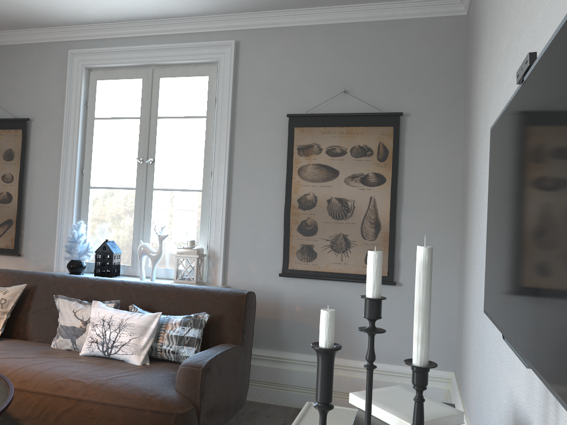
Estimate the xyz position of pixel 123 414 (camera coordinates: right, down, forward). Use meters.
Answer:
(-0.72, 0.93, 2.22)

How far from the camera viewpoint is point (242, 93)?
3.58 m

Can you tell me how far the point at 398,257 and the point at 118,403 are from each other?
74.6 inches

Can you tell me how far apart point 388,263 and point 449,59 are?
4.57 ft

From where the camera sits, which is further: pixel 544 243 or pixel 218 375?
pixel 218 375

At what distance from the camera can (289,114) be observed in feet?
11.2

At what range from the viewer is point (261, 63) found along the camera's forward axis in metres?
3.55

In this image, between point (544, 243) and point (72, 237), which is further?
point (72, 237)

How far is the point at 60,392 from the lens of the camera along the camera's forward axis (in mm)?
2339

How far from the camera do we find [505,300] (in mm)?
1226

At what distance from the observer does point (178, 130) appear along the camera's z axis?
376 cm

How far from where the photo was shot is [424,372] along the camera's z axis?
0.87 meters

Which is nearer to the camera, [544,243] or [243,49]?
[544,243]

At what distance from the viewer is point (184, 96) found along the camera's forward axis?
376 centimetres

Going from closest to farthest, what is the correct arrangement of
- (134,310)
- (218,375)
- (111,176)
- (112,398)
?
(112,398) < (218,375) < (134,310) < (111,176)

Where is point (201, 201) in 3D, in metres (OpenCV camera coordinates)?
(-0.61, -0.06, 3.67)

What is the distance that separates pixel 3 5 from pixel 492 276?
383cm

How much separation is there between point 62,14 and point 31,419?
2.87 metres

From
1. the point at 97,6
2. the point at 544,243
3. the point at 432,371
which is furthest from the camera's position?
the point at 97,6

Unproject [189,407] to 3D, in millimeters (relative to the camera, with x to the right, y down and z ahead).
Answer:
(-434, 915, 2271)

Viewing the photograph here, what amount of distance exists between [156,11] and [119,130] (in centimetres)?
95

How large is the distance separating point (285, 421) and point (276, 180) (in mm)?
1592

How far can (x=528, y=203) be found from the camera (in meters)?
1.01
